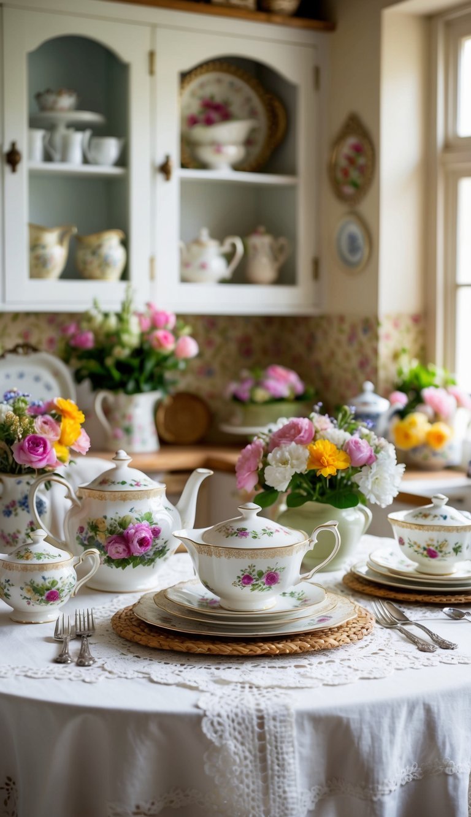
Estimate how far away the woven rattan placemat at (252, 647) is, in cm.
127.3
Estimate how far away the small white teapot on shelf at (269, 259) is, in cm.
337.7
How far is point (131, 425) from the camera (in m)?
3.154
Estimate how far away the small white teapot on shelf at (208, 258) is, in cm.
325.0
